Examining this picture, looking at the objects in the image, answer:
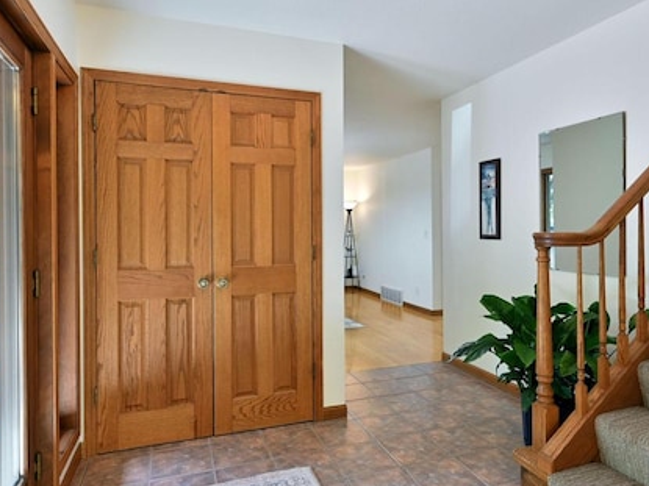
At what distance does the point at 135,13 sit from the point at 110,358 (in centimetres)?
194

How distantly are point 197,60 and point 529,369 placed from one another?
254 centimetres

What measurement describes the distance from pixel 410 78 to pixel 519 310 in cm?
216

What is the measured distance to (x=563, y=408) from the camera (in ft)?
7.86

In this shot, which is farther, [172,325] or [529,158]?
[529,158]

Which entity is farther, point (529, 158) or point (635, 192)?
point (529, 158)

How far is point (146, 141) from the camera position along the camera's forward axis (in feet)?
8.55

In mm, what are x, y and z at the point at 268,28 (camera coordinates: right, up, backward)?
(-336, 1300, -2734)

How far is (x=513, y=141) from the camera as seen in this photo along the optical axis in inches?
134

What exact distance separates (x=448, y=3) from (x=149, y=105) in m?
1.75

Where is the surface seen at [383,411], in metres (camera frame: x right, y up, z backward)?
(0.41, -1.14, -3.10)

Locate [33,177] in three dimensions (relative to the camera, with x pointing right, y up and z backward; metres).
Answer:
(-1.24, 0.28, -1.98)

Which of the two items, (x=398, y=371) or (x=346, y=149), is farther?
(x=346, y=149)

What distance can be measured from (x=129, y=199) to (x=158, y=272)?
0.44m

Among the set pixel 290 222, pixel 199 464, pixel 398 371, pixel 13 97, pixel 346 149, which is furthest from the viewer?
pixel 346 149

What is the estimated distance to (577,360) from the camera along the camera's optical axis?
1.95 m

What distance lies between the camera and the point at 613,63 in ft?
8.56

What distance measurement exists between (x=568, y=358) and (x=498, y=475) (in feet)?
2.33

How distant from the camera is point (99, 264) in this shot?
255cm

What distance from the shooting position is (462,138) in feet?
15.4

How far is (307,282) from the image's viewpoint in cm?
293

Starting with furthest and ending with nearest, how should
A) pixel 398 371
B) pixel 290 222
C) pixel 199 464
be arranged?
pixel 398 371
pixel 290 222
pixel 199 464

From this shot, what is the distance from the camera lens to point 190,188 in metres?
2.67
